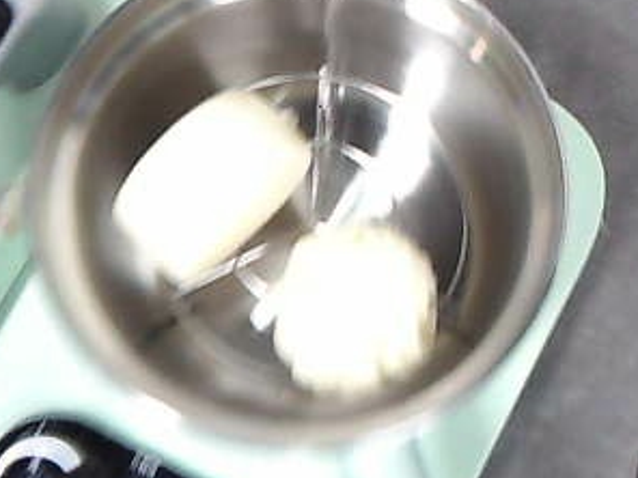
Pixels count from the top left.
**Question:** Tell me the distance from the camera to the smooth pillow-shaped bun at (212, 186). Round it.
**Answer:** 12 inches

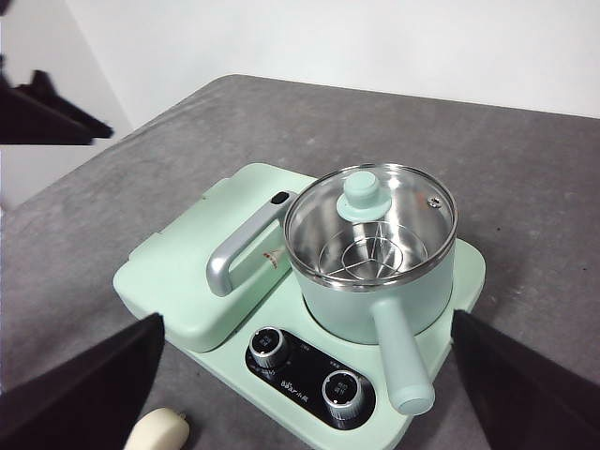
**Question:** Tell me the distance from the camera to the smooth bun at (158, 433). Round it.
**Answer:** 15 inches

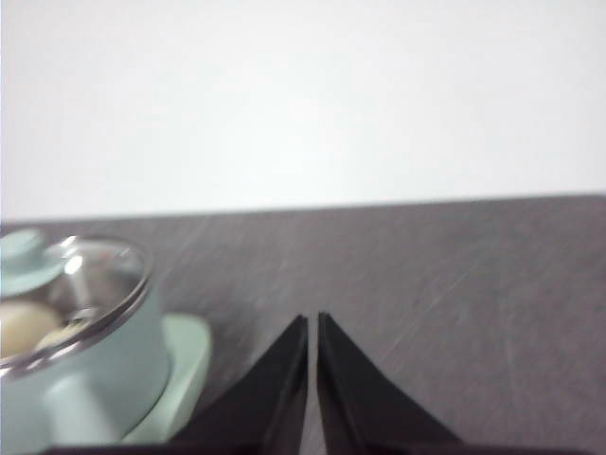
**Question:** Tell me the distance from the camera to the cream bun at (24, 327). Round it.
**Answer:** 12 inches

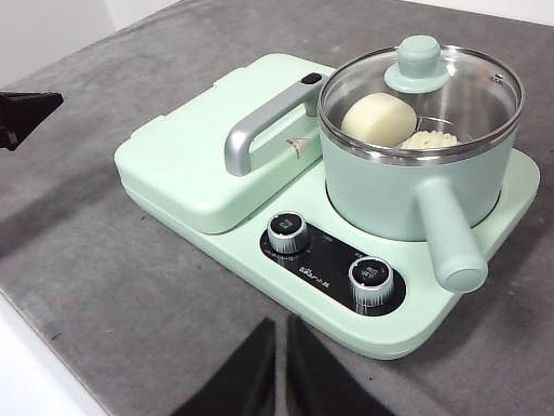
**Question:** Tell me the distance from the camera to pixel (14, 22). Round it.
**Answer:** 54 inches

